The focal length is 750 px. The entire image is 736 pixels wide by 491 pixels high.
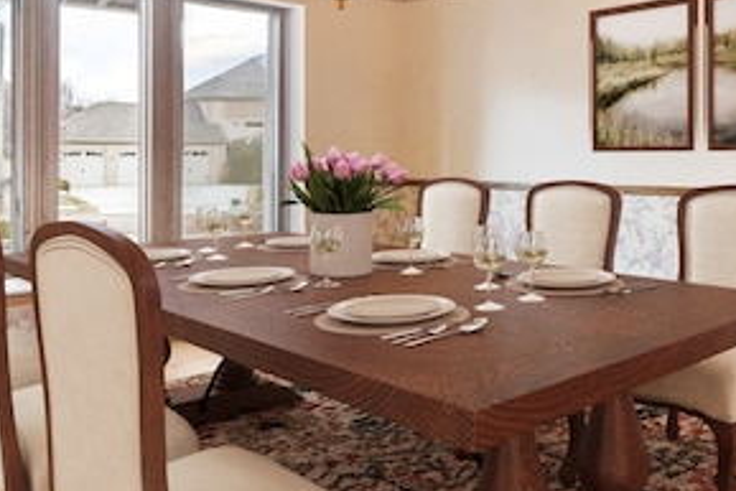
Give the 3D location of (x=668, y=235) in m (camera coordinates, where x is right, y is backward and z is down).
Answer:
(1.63, -3.91, -0.06)

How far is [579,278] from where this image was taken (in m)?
2.02

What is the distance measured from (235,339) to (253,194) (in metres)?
3.31

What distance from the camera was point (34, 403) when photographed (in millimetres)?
1873

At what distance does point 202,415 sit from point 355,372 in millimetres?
2034

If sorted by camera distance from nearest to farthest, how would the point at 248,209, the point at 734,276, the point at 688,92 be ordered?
the point at 734,276 < the point at 688,92 < the point at 248,209

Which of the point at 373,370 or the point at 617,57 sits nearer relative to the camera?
the point at 373,370

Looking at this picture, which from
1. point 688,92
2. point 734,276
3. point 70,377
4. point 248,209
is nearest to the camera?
point 70,377

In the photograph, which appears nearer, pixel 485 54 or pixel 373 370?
pixel 373 370

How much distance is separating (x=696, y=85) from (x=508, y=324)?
9.01 ft

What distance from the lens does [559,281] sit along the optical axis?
1.99 m

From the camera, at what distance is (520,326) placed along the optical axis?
159cm

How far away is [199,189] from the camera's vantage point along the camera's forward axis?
185 inches

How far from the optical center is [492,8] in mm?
4762

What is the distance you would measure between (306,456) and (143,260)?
73.8 inches

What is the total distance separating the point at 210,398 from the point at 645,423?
1.75 metres

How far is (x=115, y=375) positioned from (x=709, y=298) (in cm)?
144

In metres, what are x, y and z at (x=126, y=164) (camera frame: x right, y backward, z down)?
(-1.37, -4.40, -0.49)

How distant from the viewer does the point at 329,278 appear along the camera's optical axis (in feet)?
7.15

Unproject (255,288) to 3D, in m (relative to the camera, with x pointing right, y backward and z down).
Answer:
(-0.29, -2.04, 0.11)

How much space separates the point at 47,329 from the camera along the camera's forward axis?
1.27 m

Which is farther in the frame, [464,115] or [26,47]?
[464,115]

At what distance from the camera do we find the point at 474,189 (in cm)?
318
